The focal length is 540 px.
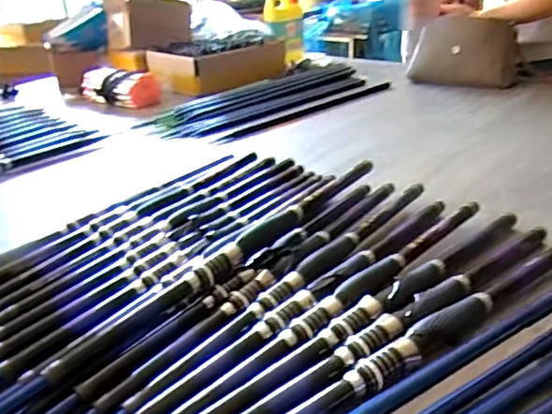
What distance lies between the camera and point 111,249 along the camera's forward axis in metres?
0.703

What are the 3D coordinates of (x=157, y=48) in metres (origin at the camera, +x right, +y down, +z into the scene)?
(-0.361, -0.484, 1.650)

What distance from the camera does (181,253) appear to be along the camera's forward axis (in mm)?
662

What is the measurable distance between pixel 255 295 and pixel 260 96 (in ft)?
3.217

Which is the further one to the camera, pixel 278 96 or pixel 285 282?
pixel 278 96

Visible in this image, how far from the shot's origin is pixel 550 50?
65.41 inches

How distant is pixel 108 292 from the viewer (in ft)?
2.015

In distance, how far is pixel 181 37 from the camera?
1801mm

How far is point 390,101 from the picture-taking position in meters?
1.351

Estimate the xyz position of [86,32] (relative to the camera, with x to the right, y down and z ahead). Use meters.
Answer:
(-0.616, -0.567, 1.758)

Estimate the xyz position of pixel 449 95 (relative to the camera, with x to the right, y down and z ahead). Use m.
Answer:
(0.436, -0.281, 1.359)

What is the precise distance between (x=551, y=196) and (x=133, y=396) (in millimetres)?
683

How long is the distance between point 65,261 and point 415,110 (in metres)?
0.857

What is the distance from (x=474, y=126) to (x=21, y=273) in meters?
0.884

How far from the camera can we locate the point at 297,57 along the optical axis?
1.773 meters

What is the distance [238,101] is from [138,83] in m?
0.283

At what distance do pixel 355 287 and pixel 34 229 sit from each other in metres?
0.554

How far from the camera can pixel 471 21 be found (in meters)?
1.364

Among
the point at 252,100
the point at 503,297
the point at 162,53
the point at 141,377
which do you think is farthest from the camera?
the point at 162,53

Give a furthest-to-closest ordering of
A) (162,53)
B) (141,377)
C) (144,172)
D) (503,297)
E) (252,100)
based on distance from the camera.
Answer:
(162,53) > (252,100) > (144,172) > (503,297) > (141,377)

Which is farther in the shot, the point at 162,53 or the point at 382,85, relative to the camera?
the point at 162,53

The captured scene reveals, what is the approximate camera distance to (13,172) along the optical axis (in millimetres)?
1043

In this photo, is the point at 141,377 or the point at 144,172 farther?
the point at 144,172
